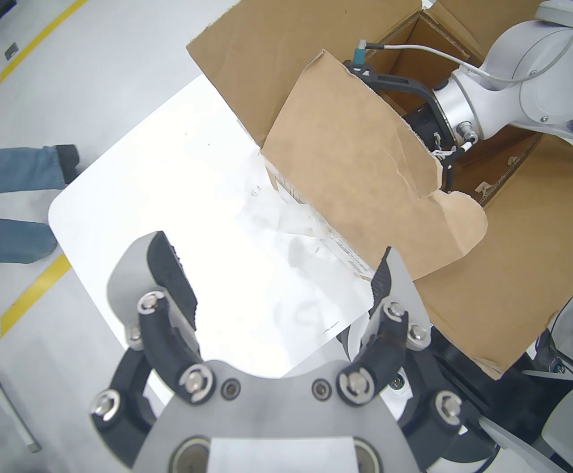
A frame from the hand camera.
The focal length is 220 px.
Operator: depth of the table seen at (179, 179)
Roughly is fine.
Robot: 44 cm
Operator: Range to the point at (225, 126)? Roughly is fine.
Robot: 44 cm
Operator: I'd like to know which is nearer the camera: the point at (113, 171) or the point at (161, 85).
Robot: The point at (113, 171)
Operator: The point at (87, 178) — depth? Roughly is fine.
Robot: 45 cm
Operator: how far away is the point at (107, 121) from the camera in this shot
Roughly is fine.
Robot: 113 cm
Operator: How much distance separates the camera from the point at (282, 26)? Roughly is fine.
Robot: 22 cm
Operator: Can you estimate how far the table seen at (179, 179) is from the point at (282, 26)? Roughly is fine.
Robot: 32 cm
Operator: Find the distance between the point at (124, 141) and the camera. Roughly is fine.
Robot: 45 cm
